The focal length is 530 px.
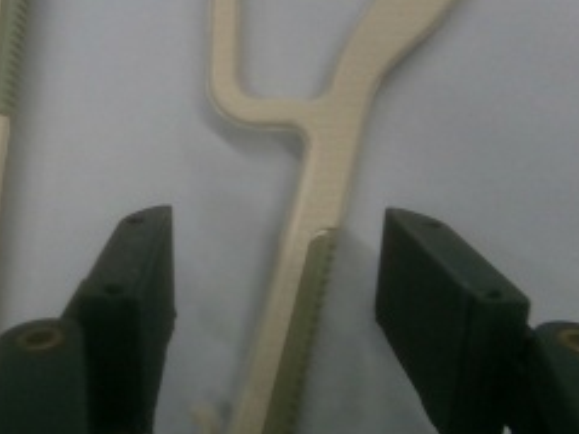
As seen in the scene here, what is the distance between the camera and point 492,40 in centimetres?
12.9

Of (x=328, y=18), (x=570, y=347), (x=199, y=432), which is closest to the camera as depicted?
(x=570, y=347)

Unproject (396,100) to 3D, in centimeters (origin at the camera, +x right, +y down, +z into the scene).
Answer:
(2.4, -2.7, 12.5)

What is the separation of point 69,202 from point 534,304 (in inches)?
4.09

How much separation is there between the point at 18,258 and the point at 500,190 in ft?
0.357

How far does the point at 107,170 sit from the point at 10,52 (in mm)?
38

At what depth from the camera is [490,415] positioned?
7.5 cm

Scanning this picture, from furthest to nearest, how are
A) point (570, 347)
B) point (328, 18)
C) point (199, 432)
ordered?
point (328, 18), point (199, 432), point (570, 347)

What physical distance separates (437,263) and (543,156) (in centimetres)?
6.0

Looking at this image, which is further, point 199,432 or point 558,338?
point 199,432

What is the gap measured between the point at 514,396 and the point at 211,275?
0.064 meters

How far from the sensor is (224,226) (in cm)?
11.7

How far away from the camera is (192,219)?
0.385 feet

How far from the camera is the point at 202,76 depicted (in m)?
0.124

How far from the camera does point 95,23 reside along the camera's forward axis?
4.98 inches

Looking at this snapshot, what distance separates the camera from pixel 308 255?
0.113 meters

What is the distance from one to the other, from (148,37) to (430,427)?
0.356 ft

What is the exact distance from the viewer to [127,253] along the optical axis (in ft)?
0.249

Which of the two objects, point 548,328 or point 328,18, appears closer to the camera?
point 548,328

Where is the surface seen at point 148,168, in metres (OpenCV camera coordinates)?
(-0.033, -0.011, 0.119)

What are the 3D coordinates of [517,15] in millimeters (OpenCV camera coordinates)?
(54, -48, 131)

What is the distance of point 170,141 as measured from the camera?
4.76 inches

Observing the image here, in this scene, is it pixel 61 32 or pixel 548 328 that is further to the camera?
pixel 61 32
